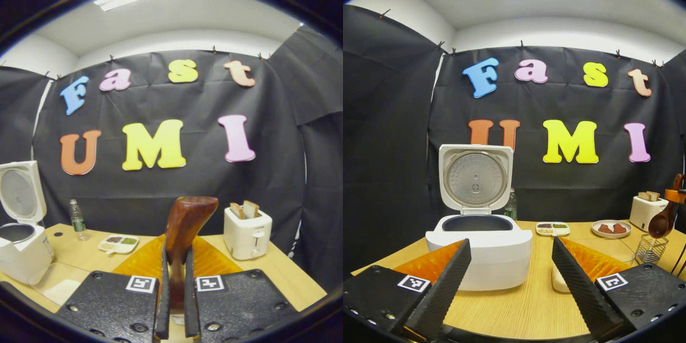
1. What's the depth of the rice cooker at (479, 249) in this frame? Use centimetres. Leave out the unit.
28.0
2. Work out how far point (382, 164) is from the camera's viewpoint. Use centimetres. Leave out the unit.
74.5
3. need distance point (587, 80) to point (386, 185)
Use centimetres. Leave out the unit.
153.1
4. What's the distance to point (386, 185) from the camera position? Use centimetres. Leave out the unit.
76.3
5. In this image, is point (587, 80) over 50 centimeters away from the camera?
Yes
6. What depth would a depth sensor at the camera report for point (543, 201)? Use centimetres. Leave out the unit.
103.3
